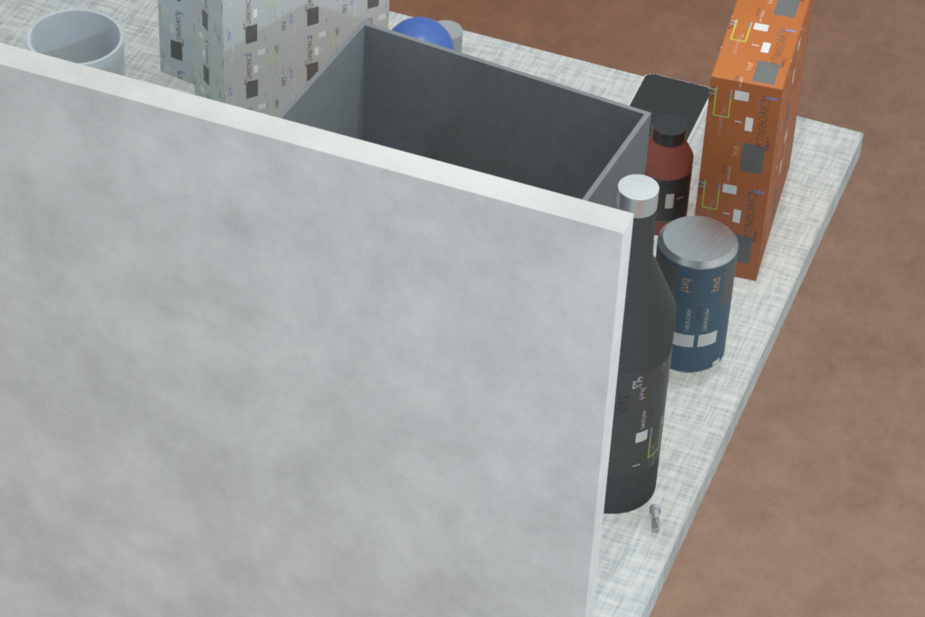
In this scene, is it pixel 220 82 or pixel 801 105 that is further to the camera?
pixel 801 105

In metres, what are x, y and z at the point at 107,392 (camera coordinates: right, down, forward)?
(-0.241, 0.057, 1.950)

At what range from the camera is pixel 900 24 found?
406.4 centimetres

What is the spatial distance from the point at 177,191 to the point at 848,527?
165.8cm

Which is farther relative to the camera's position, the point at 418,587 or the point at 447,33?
the point at 447,33

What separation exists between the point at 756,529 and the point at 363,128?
40.69 inches

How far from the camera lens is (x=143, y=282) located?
1.870m

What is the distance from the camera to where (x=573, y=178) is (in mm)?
2378

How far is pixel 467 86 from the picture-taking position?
2369 mm

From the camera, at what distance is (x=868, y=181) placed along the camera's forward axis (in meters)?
3.792

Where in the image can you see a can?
(698, 287)

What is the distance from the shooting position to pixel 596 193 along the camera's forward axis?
2234mm

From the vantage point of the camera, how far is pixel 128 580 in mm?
2067

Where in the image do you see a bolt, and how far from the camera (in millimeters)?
[655, 514], 2265 millimeters

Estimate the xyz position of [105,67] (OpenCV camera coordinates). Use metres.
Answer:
(-0.319, -0.216, 2.578)

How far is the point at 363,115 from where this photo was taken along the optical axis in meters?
2.441

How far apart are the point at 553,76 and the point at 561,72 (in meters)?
0.010

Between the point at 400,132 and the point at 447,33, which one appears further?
the point at 447,33

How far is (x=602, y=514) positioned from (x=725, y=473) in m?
1.512
